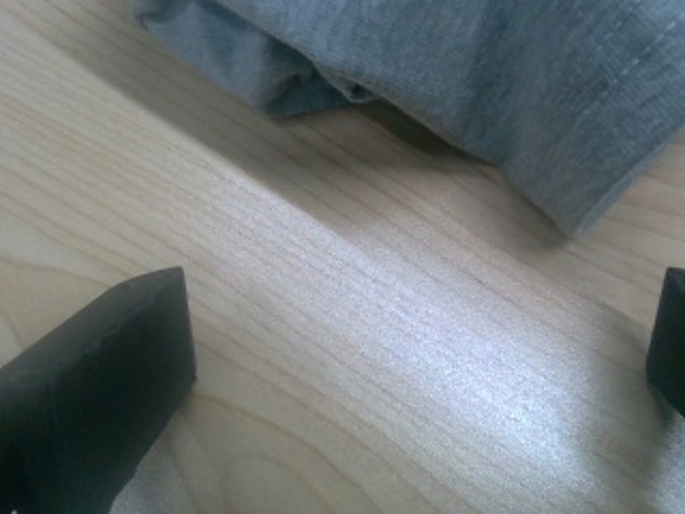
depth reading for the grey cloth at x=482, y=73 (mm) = 99
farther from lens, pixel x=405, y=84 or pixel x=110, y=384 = pixel x=405, y=84
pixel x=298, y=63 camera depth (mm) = 114
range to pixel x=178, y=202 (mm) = 118
